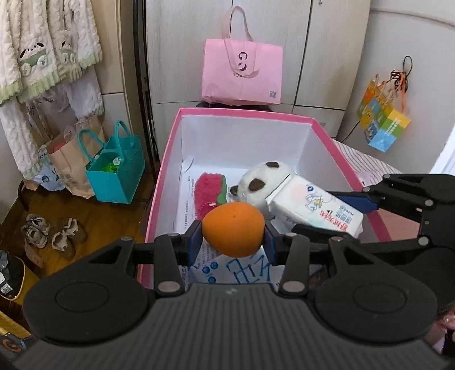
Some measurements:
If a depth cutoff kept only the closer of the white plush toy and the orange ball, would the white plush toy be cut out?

yes

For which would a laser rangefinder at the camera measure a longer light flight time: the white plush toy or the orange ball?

the white plush toy

